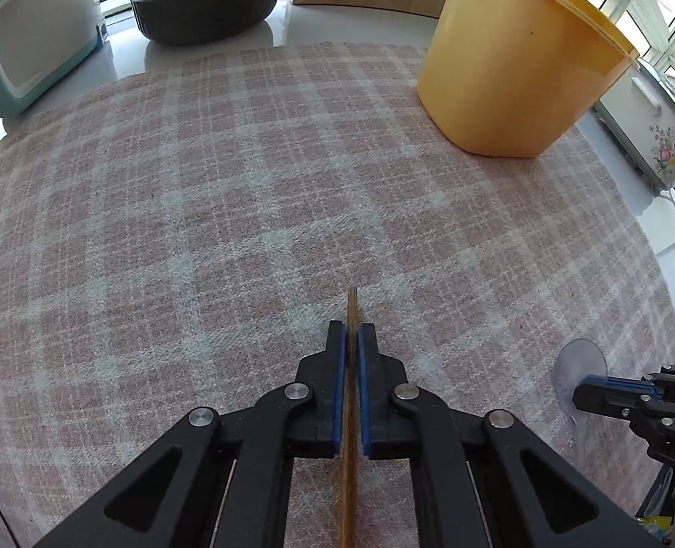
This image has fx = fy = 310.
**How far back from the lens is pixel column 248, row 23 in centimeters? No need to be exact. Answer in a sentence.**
It's 21 cm away.

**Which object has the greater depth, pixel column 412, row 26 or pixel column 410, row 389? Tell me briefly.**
Looks like pixel column 412, row 26.

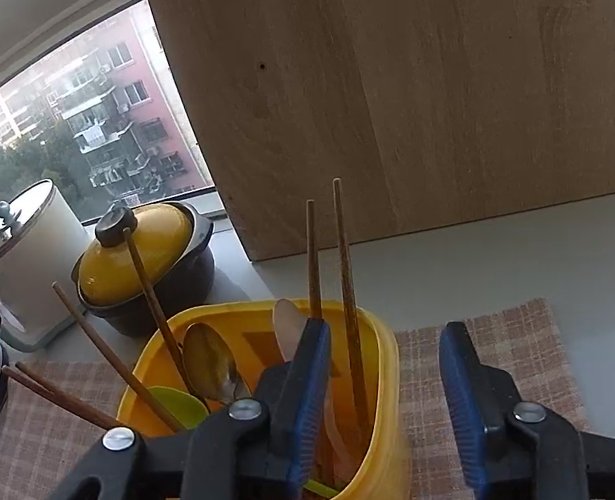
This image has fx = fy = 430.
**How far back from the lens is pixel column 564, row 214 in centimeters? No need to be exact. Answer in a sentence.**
It's 39 cm away.

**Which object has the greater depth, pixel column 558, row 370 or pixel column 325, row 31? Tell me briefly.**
Looks like pixel column 325, row 31.

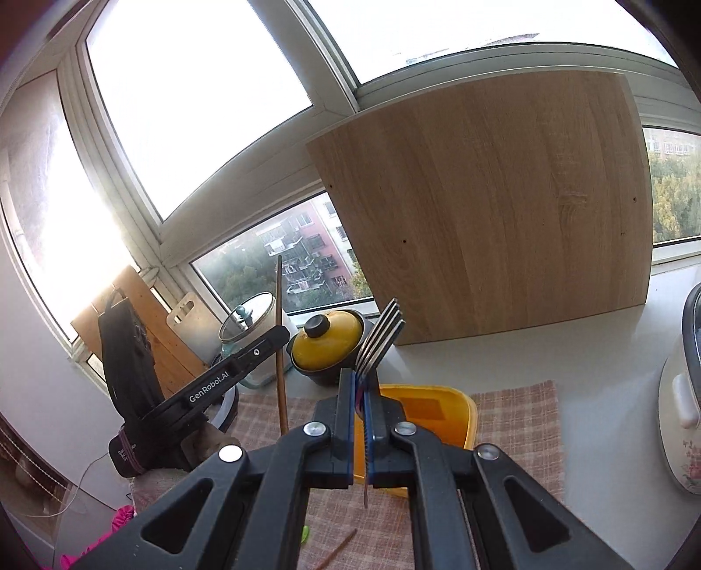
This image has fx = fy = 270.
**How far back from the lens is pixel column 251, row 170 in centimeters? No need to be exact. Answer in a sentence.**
It's 45 cm away.

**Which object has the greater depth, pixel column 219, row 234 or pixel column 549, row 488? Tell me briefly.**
Looks like pixel column 219, row 234.

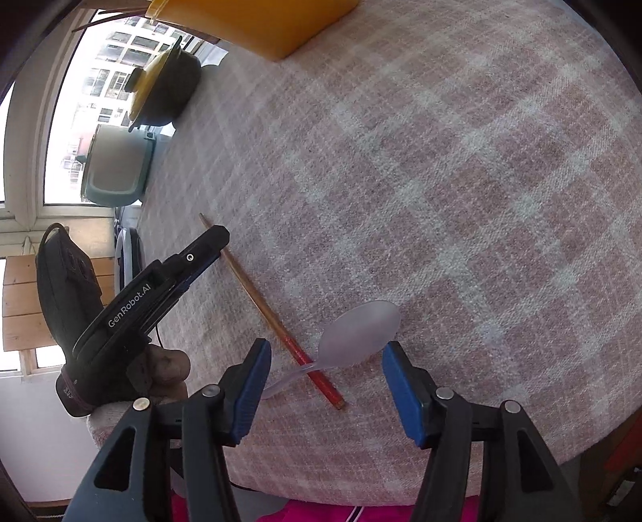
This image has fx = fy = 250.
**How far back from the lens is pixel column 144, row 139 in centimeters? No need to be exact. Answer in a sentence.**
It's 36 cm away.

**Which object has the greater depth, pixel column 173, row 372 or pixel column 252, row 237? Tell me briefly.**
Looks like pixel column 252, row 237.

